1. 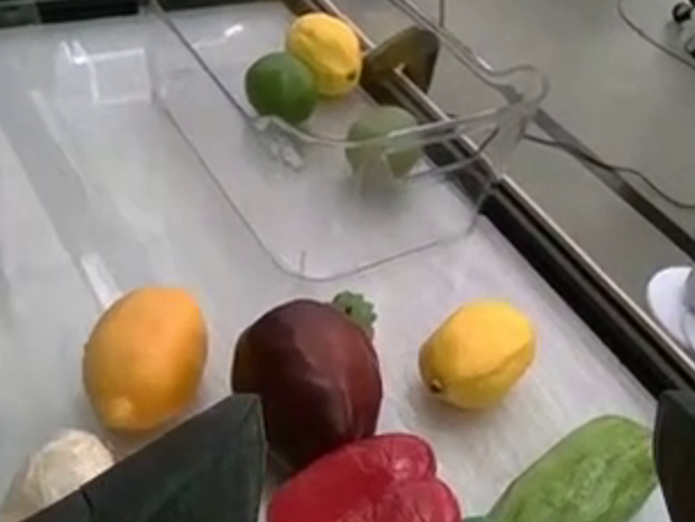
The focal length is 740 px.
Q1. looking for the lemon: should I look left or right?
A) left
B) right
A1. B

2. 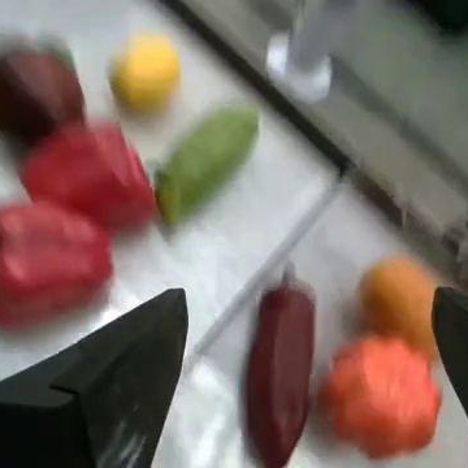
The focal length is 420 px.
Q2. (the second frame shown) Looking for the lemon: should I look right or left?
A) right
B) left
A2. B

